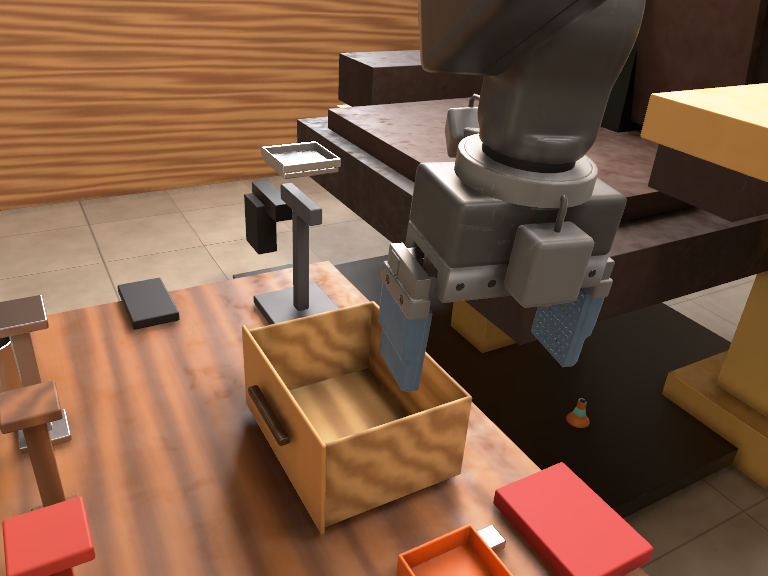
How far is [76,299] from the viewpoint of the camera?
2.375 m

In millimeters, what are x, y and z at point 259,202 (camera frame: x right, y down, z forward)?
(-428, -294, 2273)

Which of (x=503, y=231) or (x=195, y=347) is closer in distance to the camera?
(x=503, y=231)

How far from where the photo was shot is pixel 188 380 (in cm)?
72.5

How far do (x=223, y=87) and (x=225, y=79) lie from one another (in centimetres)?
4.0

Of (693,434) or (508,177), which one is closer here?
(508,177)

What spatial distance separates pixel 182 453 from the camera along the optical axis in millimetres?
628

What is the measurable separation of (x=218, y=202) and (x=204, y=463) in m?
2.754

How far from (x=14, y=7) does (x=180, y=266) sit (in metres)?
1.261

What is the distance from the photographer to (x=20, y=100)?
284.6 centimetres

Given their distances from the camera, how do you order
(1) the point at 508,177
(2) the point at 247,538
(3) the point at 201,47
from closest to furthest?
(1) the point at 508,177 → (2) the point at 247,538 → (3) the point at 201,47

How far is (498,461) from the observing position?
64.2 centimetres

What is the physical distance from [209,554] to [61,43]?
9.496 ft

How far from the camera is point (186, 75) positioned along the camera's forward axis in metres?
3.135

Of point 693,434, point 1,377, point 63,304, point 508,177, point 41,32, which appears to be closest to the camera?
point 508,177

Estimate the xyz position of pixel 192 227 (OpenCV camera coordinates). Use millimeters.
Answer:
(-858, -271, 2964)

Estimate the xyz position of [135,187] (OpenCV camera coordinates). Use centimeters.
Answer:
(-122.3, -49.5, 325.6)

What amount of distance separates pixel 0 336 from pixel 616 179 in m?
1.389

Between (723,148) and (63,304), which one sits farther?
(63,304)

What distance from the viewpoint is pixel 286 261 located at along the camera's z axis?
2726 mm

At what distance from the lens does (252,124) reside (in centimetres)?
340.4

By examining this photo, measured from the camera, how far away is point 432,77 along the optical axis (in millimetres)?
2227

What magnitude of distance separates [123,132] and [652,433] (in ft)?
8.560
